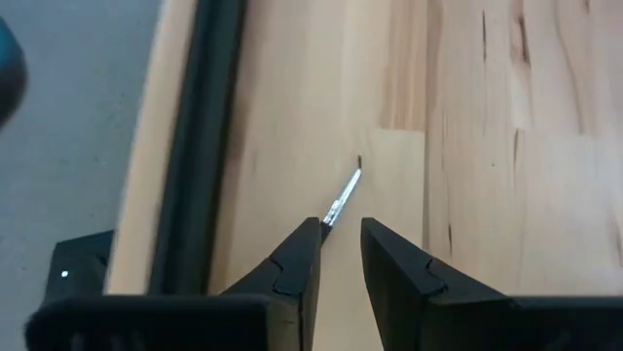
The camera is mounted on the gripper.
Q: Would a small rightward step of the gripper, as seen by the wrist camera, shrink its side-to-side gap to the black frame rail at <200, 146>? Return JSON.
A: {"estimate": "no"}
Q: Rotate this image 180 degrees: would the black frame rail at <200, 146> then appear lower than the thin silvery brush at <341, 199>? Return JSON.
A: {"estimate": "yes"}
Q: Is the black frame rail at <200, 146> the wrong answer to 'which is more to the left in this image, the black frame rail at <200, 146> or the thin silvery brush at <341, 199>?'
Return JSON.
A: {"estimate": "no"}
